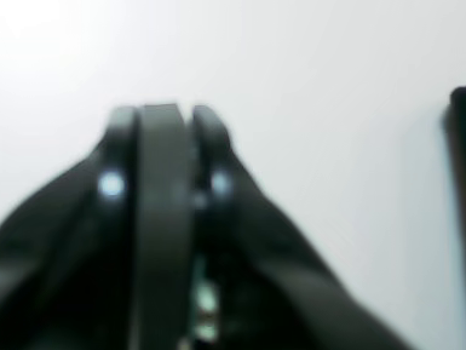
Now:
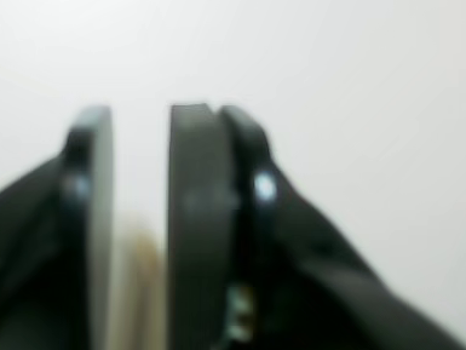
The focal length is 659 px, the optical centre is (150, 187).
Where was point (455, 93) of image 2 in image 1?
[277, 102]
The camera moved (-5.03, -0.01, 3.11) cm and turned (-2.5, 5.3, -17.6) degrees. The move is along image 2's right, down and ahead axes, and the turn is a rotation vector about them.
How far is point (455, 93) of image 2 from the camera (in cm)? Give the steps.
Match in image 1: (277, 102)
Lens distortion: small
With the camera's turn undone = (277, 102) rotated by (2.5, -5.3, 17.6) degrees = (240, 107)
Disparity in x = 240 - 455 = -215 px
Pixels from centre = 240 - 150 = 90 px
Depth = (focal length · move right - pixels from centre · move ahead) / disparity = (659 · (-5.03) - 90 · 3.11) / (-215) = (-3314.77 - 279.9) / (-215) = -3594.67 / (-215) = 16.7 cm
